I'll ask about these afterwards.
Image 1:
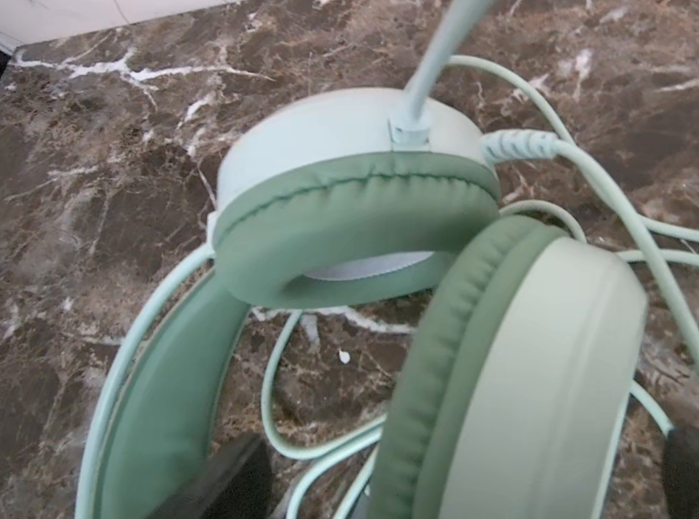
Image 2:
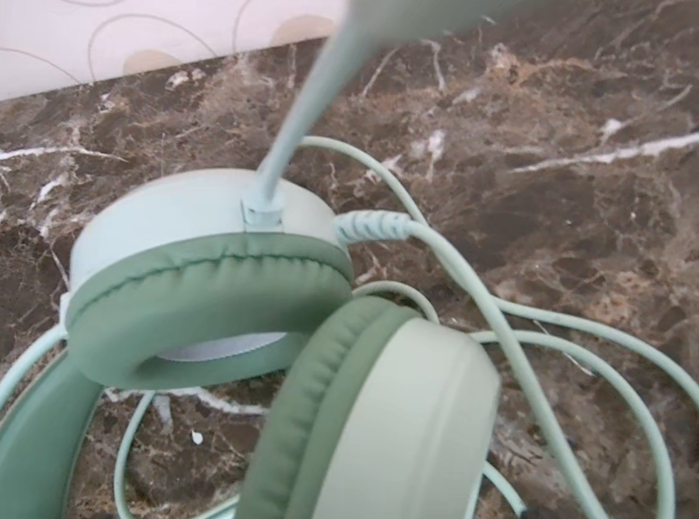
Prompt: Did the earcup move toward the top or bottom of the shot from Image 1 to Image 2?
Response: bottom

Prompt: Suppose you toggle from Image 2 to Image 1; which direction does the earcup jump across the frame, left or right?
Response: right

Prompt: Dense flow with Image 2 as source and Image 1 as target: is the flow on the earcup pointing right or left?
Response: right

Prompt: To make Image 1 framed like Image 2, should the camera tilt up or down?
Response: up

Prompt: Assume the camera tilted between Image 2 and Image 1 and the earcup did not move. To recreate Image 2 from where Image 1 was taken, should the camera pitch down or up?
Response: up

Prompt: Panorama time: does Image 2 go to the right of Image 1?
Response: yes

